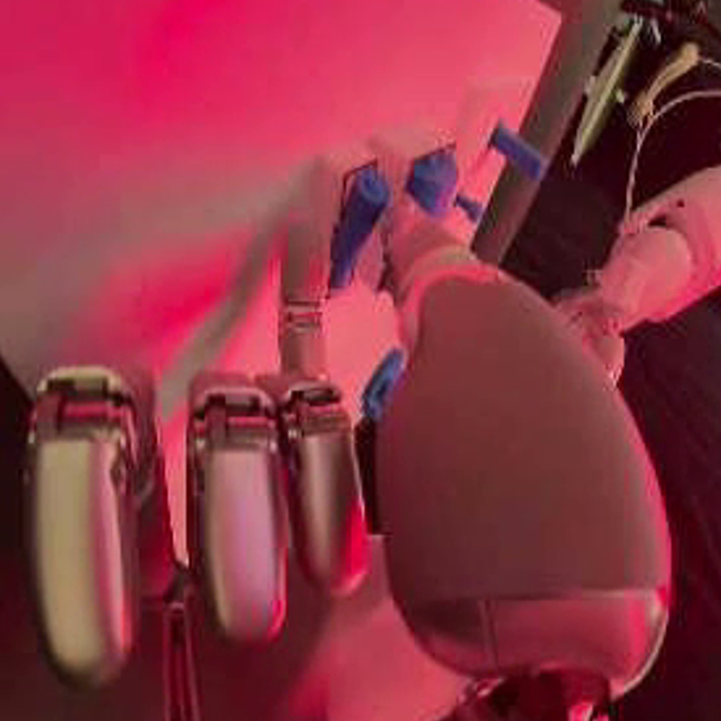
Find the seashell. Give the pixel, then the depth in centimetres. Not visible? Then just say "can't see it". can't see it
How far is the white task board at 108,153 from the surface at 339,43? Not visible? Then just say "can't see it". 7.4cm
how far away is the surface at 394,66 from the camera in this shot 12.0cm
